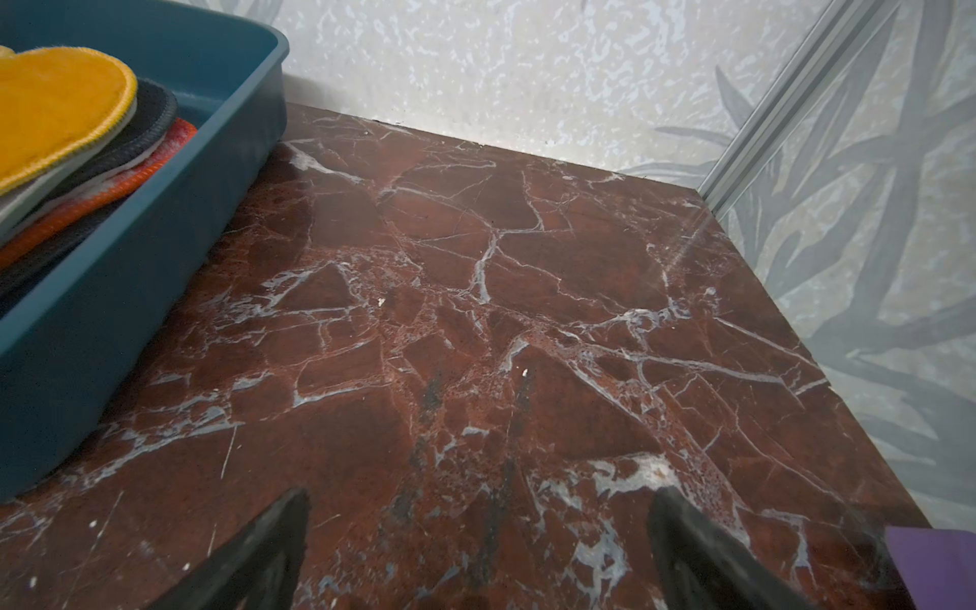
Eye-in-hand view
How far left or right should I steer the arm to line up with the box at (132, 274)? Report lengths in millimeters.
left by 144
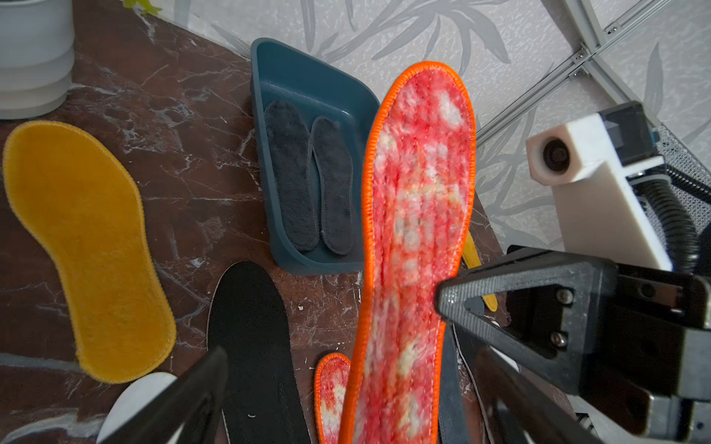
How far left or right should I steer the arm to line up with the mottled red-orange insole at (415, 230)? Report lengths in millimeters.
right by 34
